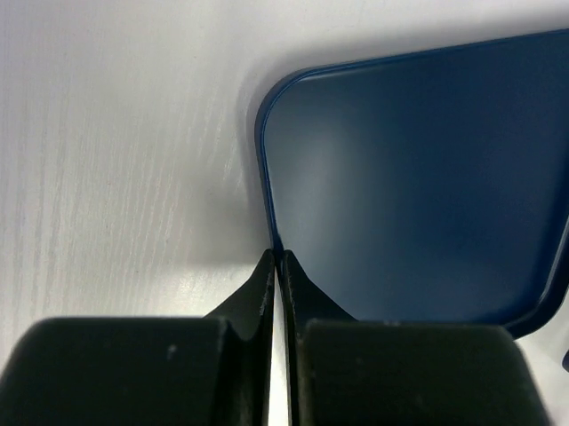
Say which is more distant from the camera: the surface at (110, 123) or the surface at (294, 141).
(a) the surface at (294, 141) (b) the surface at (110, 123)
a
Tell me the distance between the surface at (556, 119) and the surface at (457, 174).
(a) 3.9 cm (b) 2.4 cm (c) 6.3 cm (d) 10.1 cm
c
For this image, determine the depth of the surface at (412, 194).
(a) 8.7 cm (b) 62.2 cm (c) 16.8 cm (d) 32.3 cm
c
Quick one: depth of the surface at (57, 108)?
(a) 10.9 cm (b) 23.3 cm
a
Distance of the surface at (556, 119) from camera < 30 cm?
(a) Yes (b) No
a
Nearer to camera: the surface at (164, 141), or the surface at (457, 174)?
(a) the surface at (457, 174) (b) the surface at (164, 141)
b
